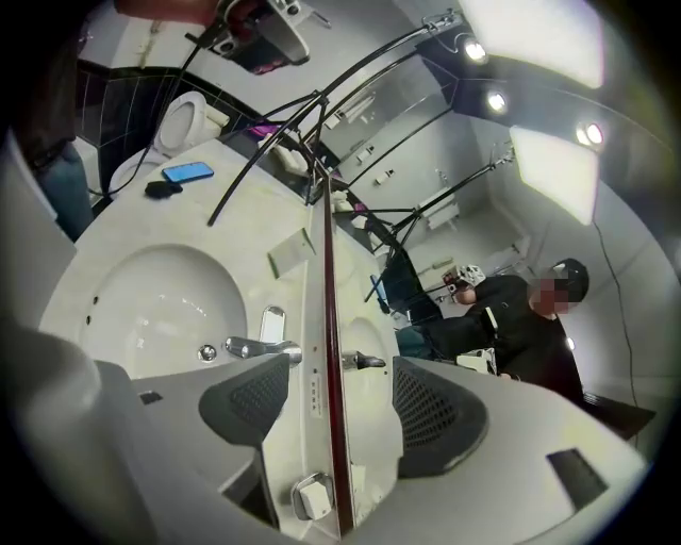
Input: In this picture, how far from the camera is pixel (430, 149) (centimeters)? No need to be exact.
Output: Approximately 101 centimeters.
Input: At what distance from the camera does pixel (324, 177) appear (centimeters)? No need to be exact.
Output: Approximately 93 centimeters.
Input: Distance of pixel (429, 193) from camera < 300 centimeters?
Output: Yes.
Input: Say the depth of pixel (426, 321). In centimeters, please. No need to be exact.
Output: Approximately 220 centimeters.
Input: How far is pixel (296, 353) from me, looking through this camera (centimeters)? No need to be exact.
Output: Approximately 28 centimeters.
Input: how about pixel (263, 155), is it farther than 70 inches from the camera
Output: No.
